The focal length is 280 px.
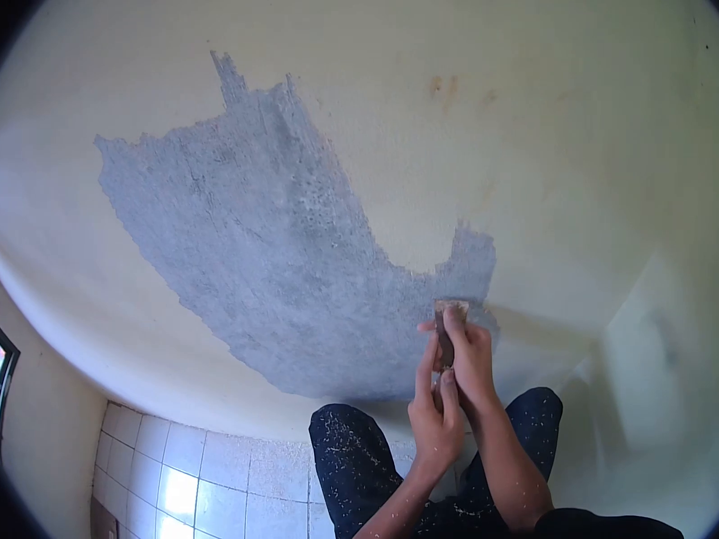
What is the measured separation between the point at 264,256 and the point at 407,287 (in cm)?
18.7

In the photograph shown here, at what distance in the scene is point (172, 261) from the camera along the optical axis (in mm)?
339

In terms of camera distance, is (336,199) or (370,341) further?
(370,341)

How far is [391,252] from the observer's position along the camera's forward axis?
1.049 ft

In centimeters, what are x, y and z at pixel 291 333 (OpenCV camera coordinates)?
(-11.4, 10.6, 44.4)

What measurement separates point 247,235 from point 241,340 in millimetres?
248

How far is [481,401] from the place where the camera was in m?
0.301

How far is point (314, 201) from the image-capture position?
10.88 inches

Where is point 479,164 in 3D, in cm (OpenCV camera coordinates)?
(11.5, -10.2, 23.7)

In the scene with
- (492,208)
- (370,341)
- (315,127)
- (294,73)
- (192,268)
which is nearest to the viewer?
(294,73)

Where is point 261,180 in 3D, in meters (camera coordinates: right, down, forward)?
(-0.101, -0.090, 0.260)

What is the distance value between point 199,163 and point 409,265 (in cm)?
27.0

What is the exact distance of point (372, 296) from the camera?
37.5 cm

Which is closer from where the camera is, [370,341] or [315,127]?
[315,127]

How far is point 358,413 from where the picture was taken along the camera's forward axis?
58.5 centimetres

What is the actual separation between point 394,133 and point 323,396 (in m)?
0.631

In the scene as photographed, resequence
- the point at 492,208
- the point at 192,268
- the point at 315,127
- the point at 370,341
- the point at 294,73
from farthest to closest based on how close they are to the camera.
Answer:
the point at 370,341 > the point at 192,268 > the point at 492,208 > the point at 315,127 > the point at 294,73

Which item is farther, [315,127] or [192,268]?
[192,268]

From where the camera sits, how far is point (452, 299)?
1.202ft

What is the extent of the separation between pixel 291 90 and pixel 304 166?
7.5 centimetres

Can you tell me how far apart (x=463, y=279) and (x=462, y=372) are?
0.123 metres

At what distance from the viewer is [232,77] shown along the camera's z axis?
0.184 m

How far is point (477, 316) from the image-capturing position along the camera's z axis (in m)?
0.401
